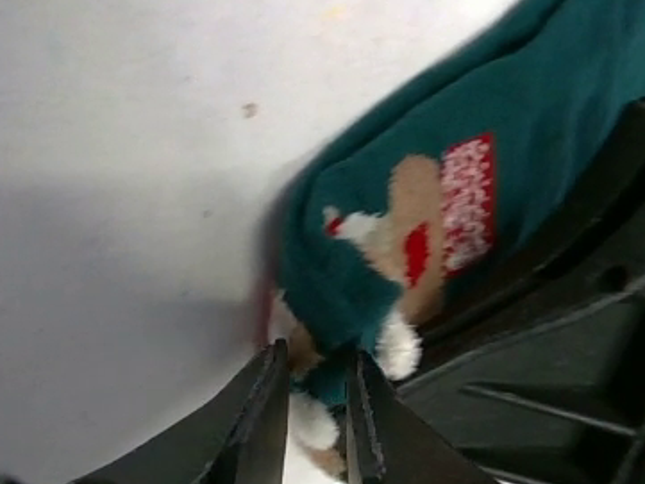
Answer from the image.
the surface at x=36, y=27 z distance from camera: 10.9cm
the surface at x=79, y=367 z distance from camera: 13.4cm
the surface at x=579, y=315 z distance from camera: 16.7cm
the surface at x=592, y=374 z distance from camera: 18.5cm
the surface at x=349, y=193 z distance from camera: 16.5cm
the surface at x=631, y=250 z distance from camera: 16.7cm
